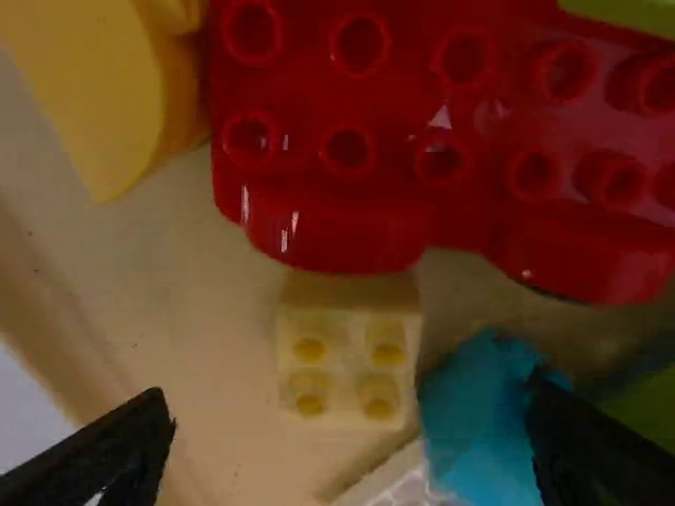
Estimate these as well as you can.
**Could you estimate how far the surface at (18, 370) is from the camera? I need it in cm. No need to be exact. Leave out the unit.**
13

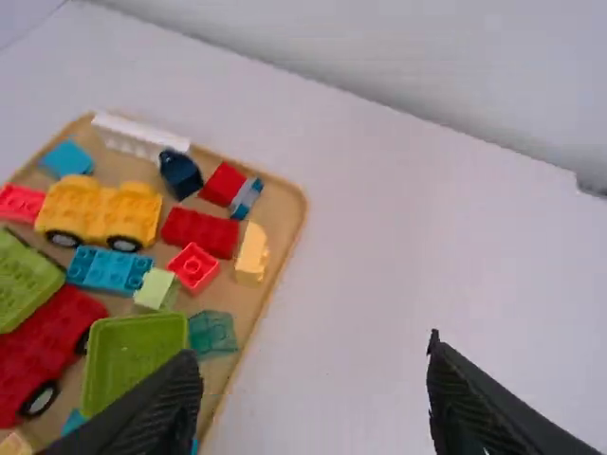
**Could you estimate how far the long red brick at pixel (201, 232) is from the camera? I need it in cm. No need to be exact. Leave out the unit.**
33

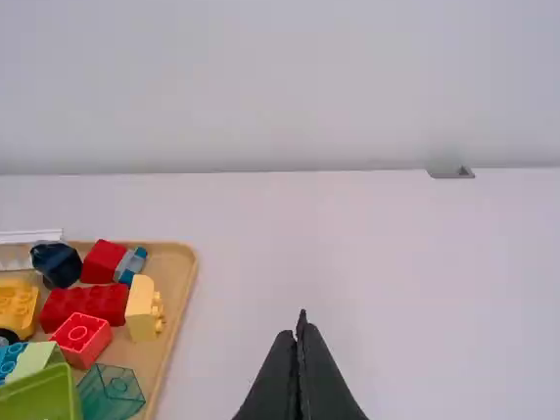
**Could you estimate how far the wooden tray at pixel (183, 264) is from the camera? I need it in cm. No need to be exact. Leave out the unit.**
40

